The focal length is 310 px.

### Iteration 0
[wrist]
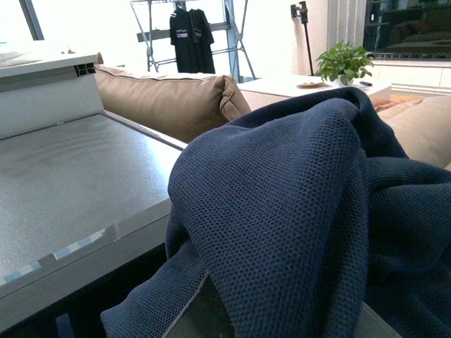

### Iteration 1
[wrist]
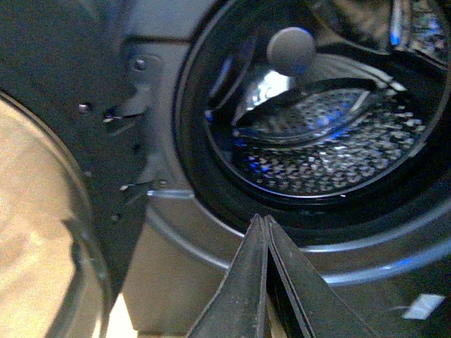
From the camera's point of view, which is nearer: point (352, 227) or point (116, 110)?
Point (116, 110).
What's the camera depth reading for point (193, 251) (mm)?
425 mm.
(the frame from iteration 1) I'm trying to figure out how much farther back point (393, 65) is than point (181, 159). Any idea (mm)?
340 mm.
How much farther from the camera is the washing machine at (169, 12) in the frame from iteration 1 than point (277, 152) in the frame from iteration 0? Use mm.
187 mm.
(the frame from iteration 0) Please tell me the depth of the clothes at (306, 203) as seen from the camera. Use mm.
63 mm.
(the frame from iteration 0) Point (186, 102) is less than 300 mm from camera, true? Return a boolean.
False
